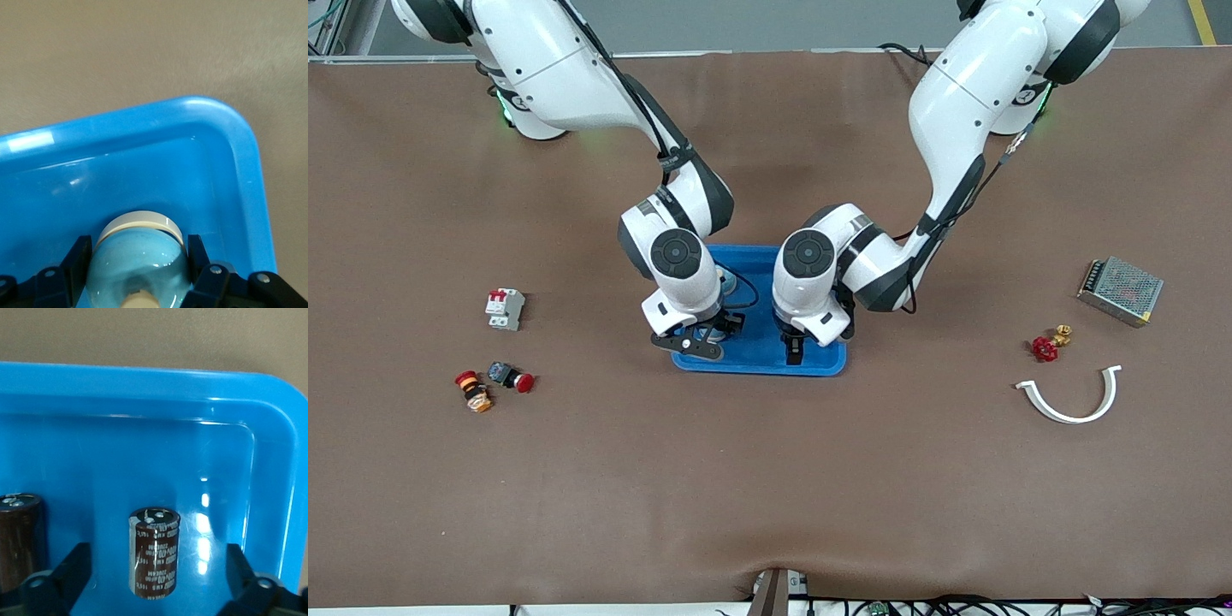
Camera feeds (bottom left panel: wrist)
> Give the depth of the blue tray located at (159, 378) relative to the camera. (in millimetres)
It's about 117 millimetres away.
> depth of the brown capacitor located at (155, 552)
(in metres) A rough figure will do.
I'd estimate 0.13 metres.
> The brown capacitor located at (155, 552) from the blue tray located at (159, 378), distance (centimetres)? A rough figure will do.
Around 9 centimetres.
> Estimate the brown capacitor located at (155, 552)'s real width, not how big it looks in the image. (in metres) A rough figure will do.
Something like 0.03 metres.
